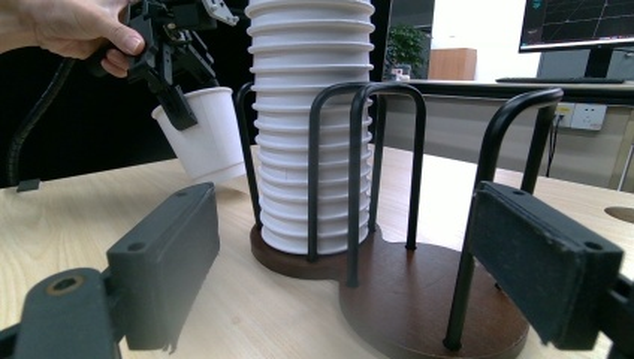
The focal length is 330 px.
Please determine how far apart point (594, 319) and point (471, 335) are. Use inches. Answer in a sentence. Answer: The distance separating point (594, 319) and point (471, 335) is roughly 4.4 inches.
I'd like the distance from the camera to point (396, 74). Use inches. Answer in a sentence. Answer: In camera coordinates, point (396, 74) has a depth of 76.4 inches.
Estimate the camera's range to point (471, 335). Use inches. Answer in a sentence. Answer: Along the camera's viewing axis, point (471, 335) is 6.3 inches out.
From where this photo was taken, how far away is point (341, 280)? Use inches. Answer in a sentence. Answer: The distance between the camera and point (341, 280) comes out to 8.0 inches.
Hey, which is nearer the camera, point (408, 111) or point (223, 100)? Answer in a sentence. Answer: Between point (223, 100) and point (408, 111), the nearer to the camera turns out to be point (223, 100).
